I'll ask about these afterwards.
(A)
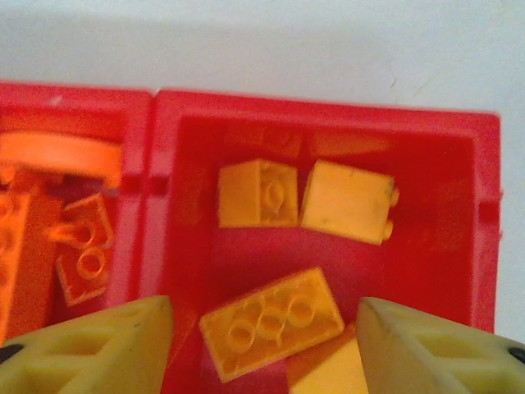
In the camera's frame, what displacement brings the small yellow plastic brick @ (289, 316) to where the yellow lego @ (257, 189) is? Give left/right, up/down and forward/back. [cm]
1.5 centimetres to the left, 6.1 centimetres up and 0.0 centimetres forward.
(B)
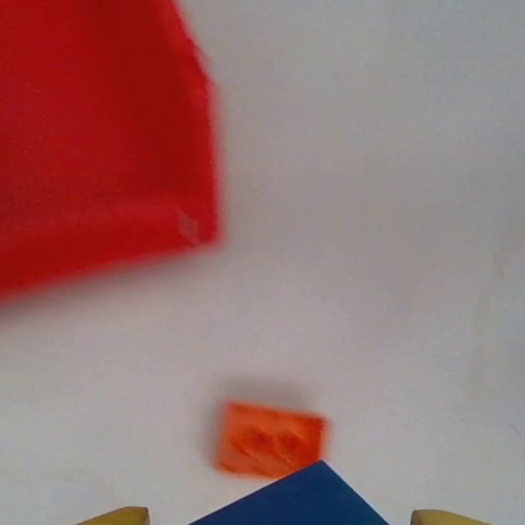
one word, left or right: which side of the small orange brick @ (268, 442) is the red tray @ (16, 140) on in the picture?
Left.
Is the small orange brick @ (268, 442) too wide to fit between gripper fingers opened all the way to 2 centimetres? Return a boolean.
True
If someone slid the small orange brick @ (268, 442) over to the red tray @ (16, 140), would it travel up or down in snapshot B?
Up.
